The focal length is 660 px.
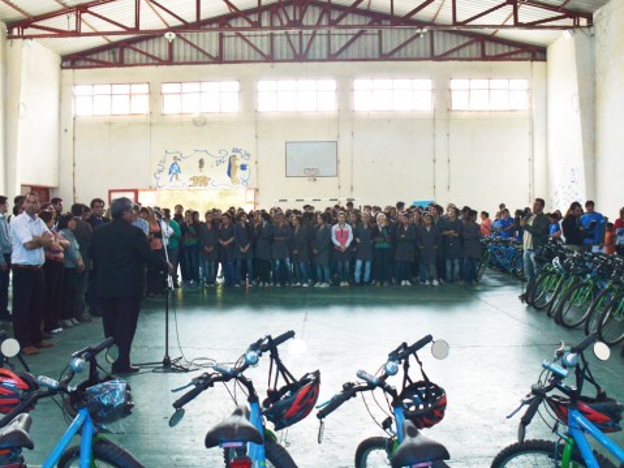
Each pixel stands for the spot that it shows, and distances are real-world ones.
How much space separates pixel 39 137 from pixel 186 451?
60.2 feet

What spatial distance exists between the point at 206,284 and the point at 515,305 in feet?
20.9

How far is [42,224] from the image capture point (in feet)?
23.3

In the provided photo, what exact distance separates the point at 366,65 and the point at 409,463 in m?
20.3

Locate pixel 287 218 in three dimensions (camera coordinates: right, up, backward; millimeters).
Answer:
(-522, 329, -13874)

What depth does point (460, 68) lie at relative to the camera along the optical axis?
2154cm

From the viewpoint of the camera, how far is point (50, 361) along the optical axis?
263 inches

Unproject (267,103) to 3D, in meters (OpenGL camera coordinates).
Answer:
(-1.46, 4.29, -21.72)

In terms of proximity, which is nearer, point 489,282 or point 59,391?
point 59,391

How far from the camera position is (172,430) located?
468 centimetres

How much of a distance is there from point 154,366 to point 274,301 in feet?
15.6

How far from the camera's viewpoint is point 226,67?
21639 millimetres

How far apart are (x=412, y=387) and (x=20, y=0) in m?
17.4

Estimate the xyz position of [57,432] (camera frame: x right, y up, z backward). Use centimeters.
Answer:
(-178, -139, -460)

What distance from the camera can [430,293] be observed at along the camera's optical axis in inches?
475

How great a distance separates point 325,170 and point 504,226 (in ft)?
21.9

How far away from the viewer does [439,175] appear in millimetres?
21536

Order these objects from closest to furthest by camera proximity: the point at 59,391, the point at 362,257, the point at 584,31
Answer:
the point at 59,391 → the point at 362,257 → the point at 584,31

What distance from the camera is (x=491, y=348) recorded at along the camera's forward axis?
7.27 metres

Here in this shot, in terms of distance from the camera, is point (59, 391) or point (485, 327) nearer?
point (59, 391)

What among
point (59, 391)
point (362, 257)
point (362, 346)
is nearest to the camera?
point (59, 391)

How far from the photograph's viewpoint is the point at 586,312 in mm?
8243

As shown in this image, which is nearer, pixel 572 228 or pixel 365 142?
pixel 572 228
